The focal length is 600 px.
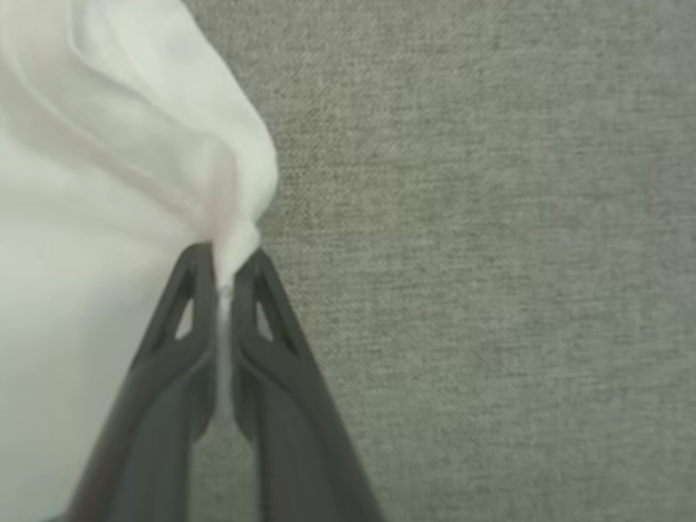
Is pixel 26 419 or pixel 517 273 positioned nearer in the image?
pixel 26 419

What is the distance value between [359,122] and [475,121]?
0.02 metres

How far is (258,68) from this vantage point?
0.367ft

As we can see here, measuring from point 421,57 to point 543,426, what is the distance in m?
0.08

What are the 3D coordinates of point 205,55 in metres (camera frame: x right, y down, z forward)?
(-0.027, -0.039, 0.109)

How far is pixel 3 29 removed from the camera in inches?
3.87

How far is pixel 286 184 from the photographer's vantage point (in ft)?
0.38

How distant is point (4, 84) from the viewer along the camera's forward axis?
0.10 m

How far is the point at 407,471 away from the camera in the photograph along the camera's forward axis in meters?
0.13

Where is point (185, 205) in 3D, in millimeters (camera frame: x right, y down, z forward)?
(-31, -11, 112)

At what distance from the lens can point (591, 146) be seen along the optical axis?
132mm

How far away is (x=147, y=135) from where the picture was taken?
4.21 inches

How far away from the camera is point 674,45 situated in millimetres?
136

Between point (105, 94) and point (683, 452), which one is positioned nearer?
point (105, 94)

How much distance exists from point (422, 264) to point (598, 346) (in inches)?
1.56

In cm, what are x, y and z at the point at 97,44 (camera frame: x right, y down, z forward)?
(-4.7, -4.1, 10.4)

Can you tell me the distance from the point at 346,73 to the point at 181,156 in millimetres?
36

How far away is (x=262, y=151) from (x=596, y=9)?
0.07 meters

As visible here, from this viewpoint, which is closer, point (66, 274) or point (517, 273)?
point (66, 274)

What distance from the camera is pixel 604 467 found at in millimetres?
139

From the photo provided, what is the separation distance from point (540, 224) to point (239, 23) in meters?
0.07
